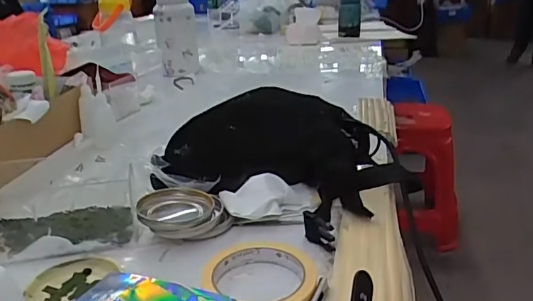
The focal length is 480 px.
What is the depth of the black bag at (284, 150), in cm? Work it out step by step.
Edge pixels: (163, 157), (421, 187)
Real span ≈ 32.6 cm
Span in pixels = √((421 - 163)² + (187 - 157)²) = 260 px
Distance from the camera = focal length · real span / span in pixels = 480 · 32.6 / 260 = 60.2 cm
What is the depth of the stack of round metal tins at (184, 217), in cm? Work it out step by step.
Edge pixels: (136, 216), (232, 216)
Real span ≈ 10.2 cm
Span in pixels = 232 - 136 = 96 px
Distance from the camera = focal length · real span / span in pixels = 480 · 10.2 / 96 = 51.0 cm
